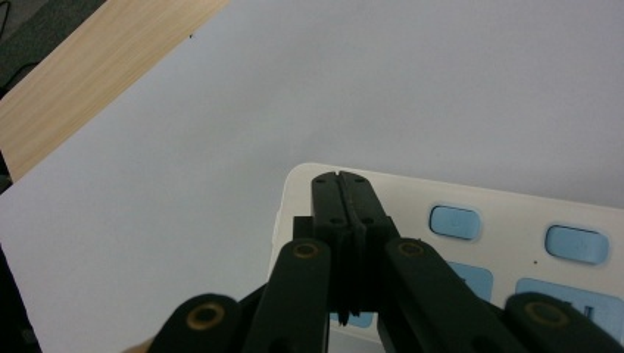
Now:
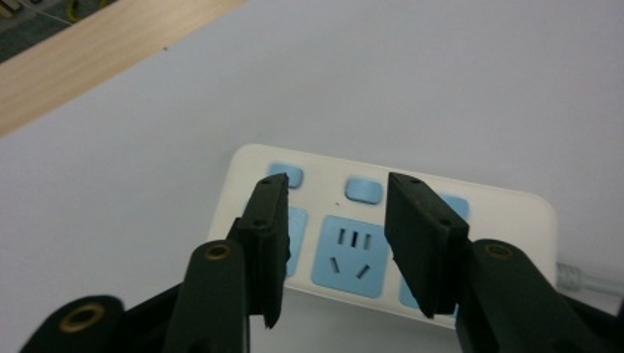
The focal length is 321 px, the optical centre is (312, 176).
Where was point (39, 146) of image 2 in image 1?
[84, 159]
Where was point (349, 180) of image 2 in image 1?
[435, 207]
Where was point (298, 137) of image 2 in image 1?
[360, 138]
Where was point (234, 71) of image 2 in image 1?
[277, 56]
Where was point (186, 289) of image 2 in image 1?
on the gripper
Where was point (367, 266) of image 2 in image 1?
hidden
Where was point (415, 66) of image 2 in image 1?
[516, 29]
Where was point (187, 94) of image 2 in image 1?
[226, 90]
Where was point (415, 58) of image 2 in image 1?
[516, 16]
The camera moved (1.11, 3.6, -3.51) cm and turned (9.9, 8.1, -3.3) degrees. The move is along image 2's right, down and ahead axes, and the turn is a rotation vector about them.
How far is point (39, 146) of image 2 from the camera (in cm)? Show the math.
Same point in image 1: (84, 159)
Lens distortion: small
With the camera's turn undone = (84, 159) rotated by (-9.9, -8.1, 3.3) degrees = (7, 200)
Parallax in y = 200 - 146 = 54 px
Pixels from centre = 200 - 176 = 24 px
Depth = (focal length * move down - pixels from centre * move ahead) / parallax = (321 * 3.6 - 24 * (-3.51)) / 54 = (1155.6 - (-84.24)) / 54 = 1239.84 / 54 = 23.0 cm
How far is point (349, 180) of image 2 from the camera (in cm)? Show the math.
Same point in image 1: (435, 207)
Lens distortion: small
With the camera's turn undone = (435, 207) rotated by (-9.9, -8.1, 3.3) degrees = (385, 268)
Parallax in y = 268 - 180 = 88 px
Pixels from centre = 268 - 176 = 92 px
Depth = (focal length * move down - pixels from centre * move ahead) / parallax = (321 * 3.6 - 92 * (-3.51)) / 88 = (1155.6 - (-322.92)) / 88 = 1478.52 / 88 = 16.8 cm
